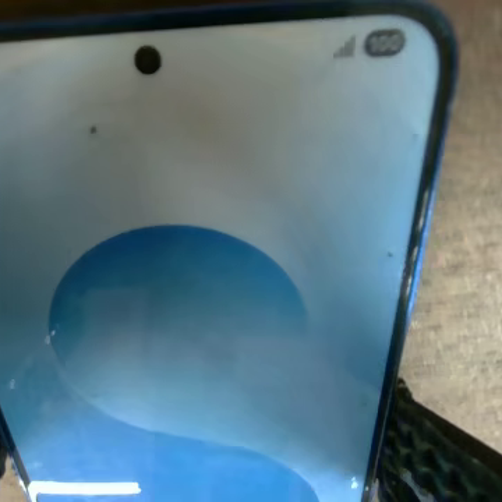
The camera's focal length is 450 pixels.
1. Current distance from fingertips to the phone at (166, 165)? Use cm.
5.8 centimetres
